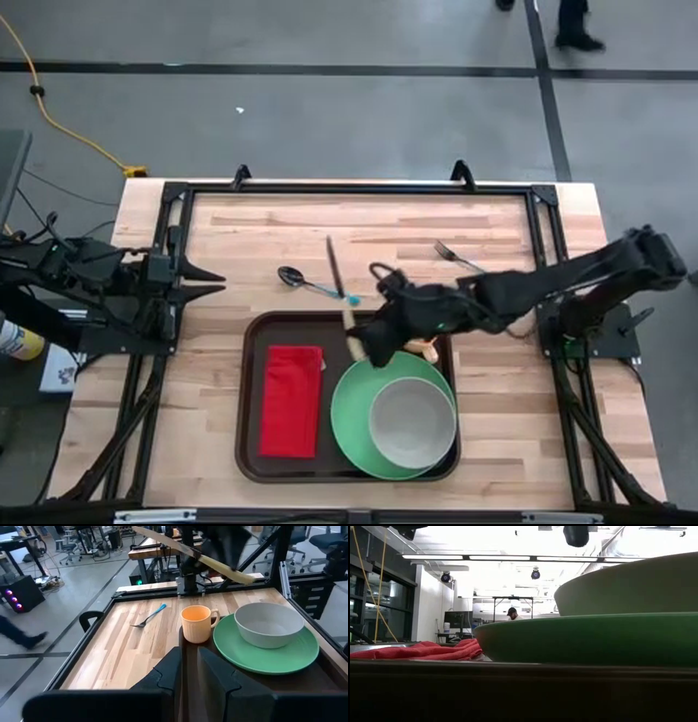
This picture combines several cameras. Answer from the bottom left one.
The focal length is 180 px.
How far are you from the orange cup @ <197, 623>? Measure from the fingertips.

about 37.2 centimeters

